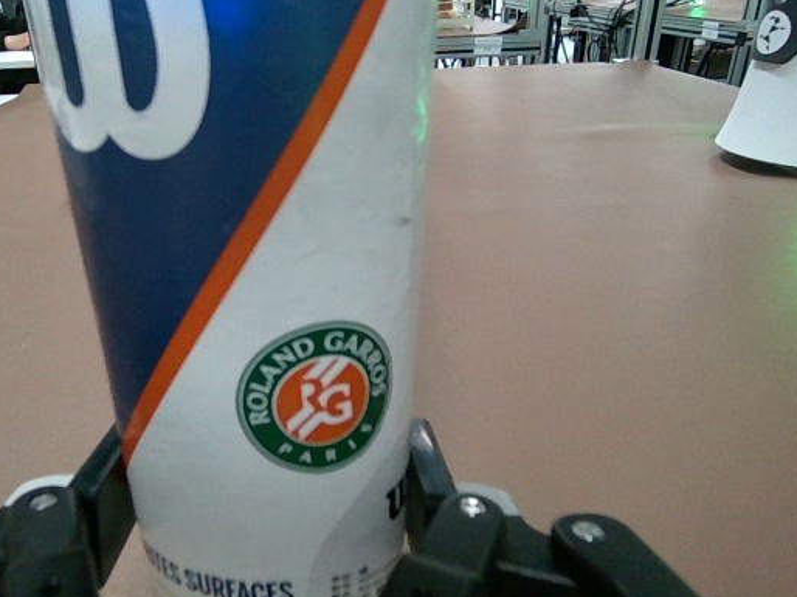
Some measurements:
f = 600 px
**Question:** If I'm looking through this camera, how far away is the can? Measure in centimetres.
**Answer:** Around 7.6 centimetres.

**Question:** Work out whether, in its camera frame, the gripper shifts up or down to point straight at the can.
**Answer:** Up.

